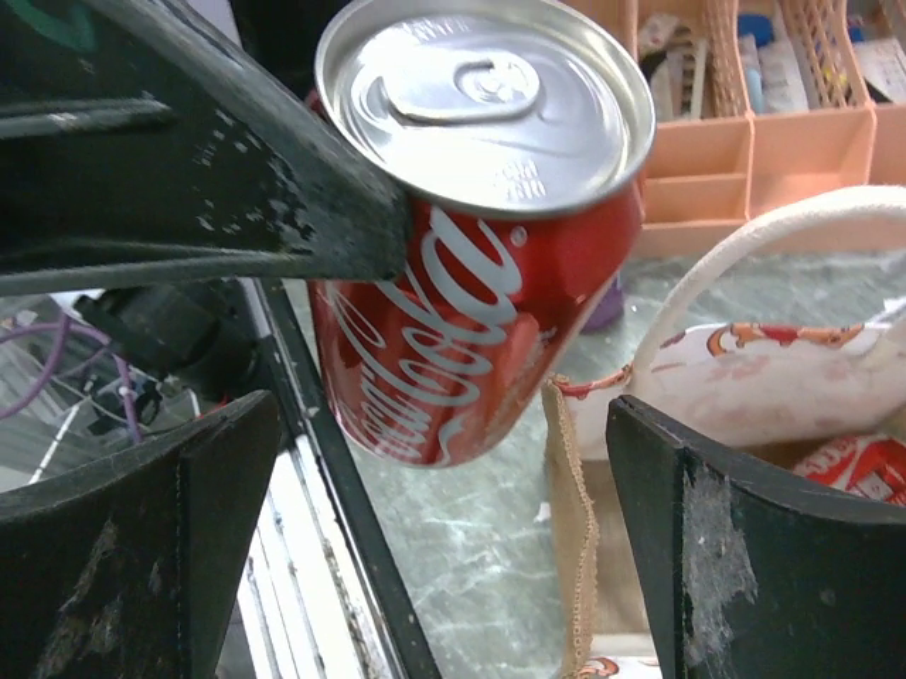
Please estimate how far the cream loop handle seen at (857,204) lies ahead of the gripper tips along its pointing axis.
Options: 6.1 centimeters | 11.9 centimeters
6.1 centimeters
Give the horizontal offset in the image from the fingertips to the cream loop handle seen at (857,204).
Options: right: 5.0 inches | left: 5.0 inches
right: 5.0 inches
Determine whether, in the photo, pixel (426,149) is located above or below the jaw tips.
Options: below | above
above
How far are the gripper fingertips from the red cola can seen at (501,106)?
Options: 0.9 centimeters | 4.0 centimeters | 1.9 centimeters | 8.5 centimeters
8.5 centimeters
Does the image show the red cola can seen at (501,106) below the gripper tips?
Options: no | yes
no
